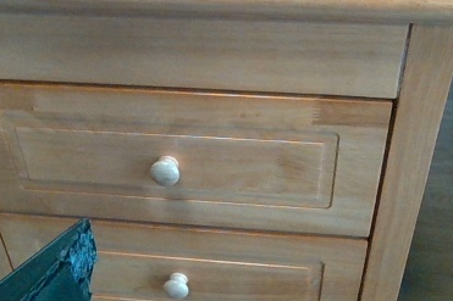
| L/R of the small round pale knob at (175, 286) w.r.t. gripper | Left |
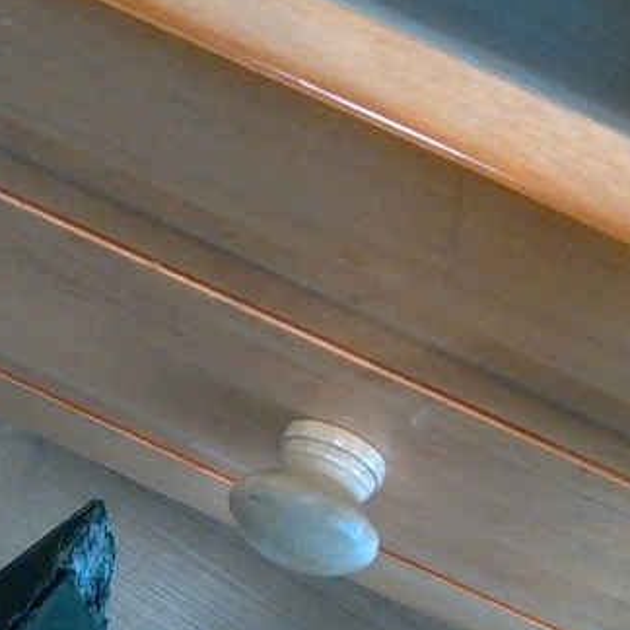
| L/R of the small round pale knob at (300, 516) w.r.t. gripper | Left |
